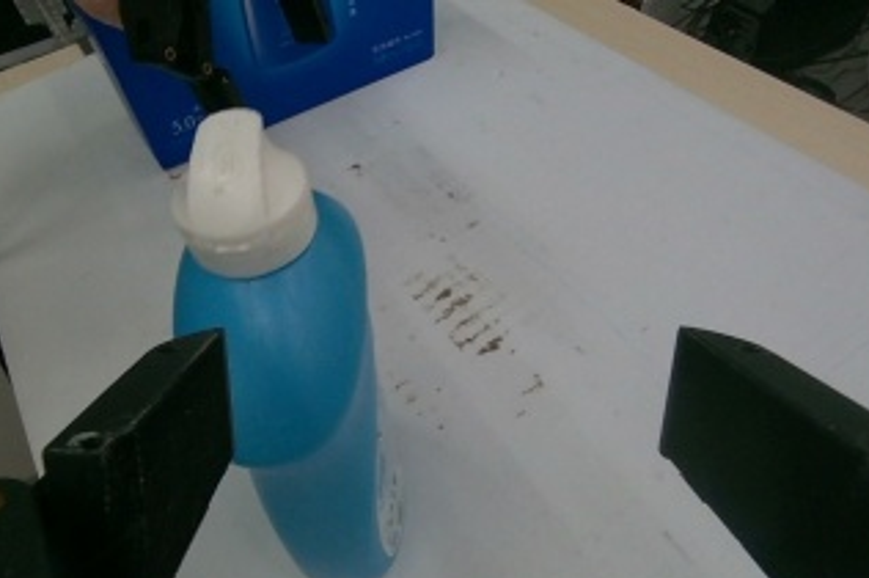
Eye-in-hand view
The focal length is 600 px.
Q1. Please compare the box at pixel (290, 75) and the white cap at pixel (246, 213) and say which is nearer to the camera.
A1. The white cap.

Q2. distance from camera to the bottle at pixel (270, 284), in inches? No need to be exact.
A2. About 6in.

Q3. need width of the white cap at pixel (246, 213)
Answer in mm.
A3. About 31mm.

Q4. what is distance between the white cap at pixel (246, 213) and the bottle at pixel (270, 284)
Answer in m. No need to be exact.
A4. About 0.02m.

